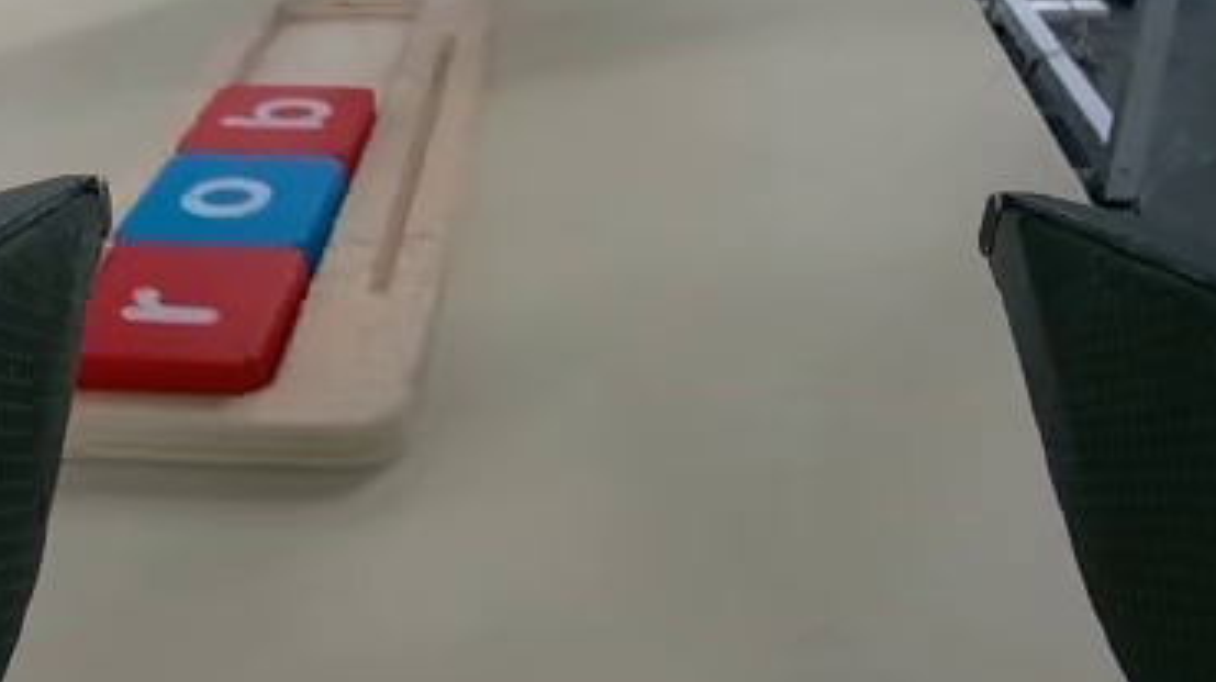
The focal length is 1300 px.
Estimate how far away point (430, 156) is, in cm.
22.7
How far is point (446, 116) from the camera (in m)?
0.243
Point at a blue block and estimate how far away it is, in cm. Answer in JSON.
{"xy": [209, 199], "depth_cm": 20.6}
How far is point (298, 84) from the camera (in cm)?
24.7
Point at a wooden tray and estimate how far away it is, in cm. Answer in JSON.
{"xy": [341, 397], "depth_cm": 16.6}
